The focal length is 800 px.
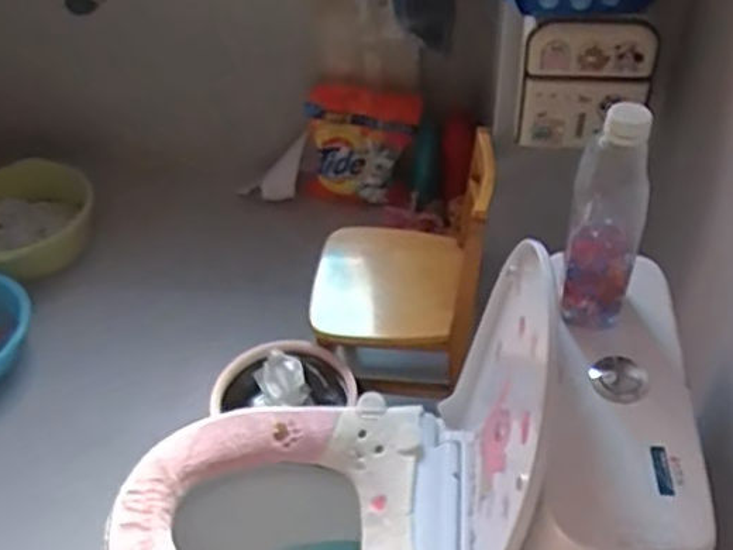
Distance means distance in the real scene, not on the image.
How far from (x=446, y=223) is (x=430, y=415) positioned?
0.91 m

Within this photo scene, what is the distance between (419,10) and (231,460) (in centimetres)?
104.5

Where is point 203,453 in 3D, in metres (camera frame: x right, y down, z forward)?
(-0.248, 0.272, 1.234)

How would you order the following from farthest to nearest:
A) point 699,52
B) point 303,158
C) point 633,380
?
1. point 303,158
2. point 699,52
3. point 633,380

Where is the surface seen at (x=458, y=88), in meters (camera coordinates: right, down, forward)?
(0.234, -0.472, 2.024)

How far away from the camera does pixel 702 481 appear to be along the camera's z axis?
73.4cm

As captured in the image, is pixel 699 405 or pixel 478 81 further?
pixel 478 81

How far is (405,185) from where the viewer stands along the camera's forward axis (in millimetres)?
2322

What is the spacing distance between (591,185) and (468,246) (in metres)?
0.59

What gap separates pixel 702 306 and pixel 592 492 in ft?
1.26

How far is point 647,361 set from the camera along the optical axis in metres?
0.86

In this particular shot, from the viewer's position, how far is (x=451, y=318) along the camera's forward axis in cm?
149.3

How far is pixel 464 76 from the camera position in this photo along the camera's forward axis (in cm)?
197.7

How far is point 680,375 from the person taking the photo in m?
0.83

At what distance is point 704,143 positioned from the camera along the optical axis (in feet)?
3.56

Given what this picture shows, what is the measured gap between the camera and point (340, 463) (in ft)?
4.05

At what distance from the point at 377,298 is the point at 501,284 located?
2.759 feet

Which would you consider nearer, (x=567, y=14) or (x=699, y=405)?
(x=699, y=405)

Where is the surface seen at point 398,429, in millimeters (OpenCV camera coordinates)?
(49, 238, 1240)

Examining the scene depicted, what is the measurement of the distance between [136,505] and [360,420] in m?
0.35

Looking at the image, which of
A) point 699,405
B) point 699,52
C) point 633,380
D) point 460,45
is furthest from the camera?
point 460,45

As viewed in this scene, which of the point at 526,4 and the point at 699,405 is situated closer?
the point at 699,405

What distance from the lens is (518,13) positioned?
1206mm
